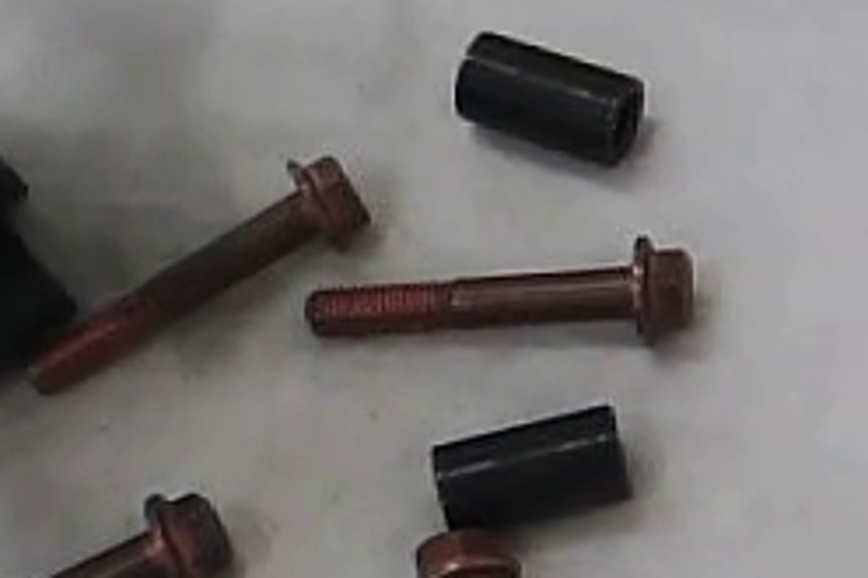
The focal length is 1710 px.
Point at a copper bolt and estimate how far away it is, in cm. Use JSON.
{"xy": [652, 292], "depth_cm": 31.1}
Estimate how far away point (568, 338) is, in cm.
32.4
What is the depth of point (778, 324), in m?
0.319
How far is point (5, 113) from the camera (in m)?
0.359
